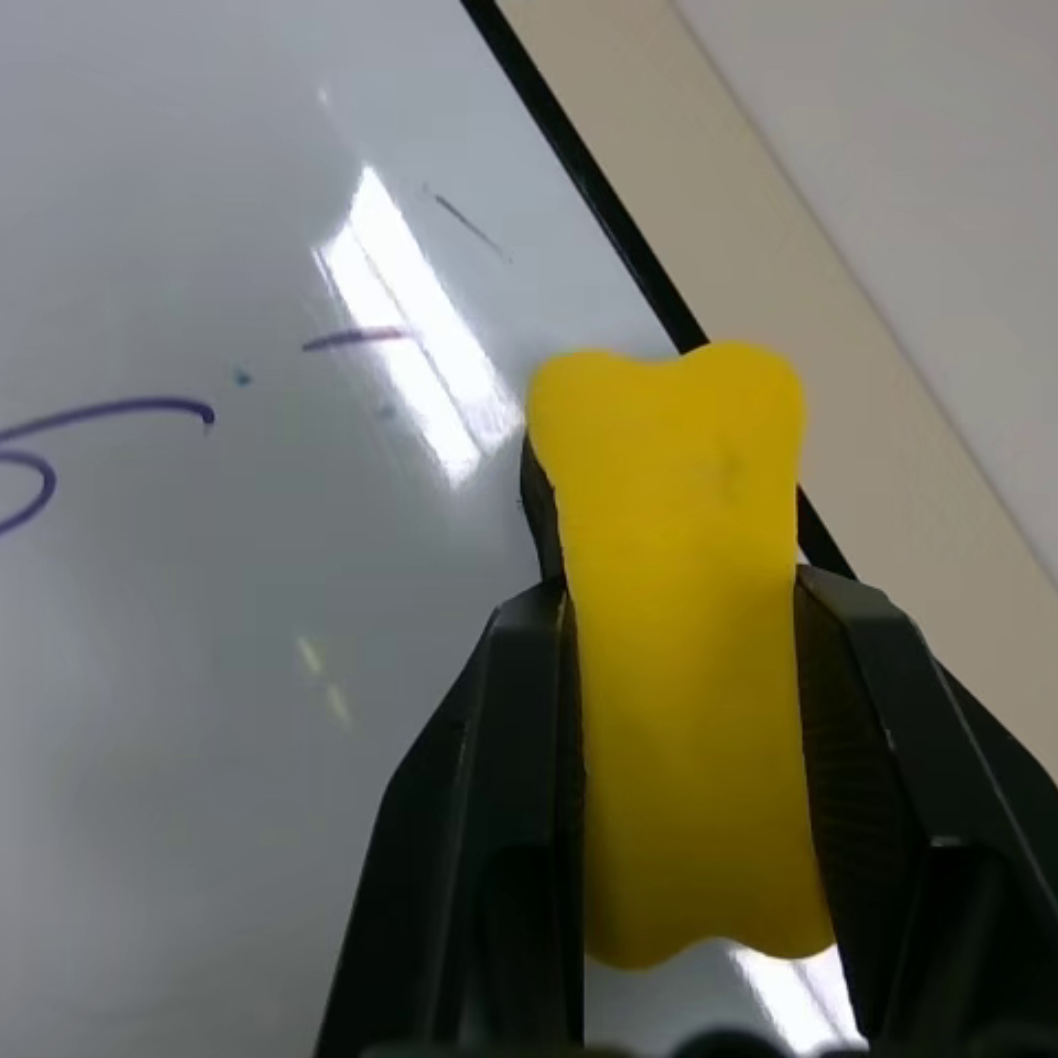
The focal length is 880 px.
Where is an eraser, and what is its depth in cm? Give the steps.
Position in the image: (671, 474)
Endpoints: (662, 362), (698, 942)
Size in the image = √((698 − 662)² + (942 − 362)²) = 581 px
Real size ≈ 6.2 cm
Depth = focal length × real size ÷ size in the image = 880 × 6.2 ÷ 581 = 9.4 cm
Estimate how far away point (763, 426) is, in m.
0.101
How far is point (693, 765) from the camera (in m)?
0.088
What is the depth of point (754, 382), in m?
0.102
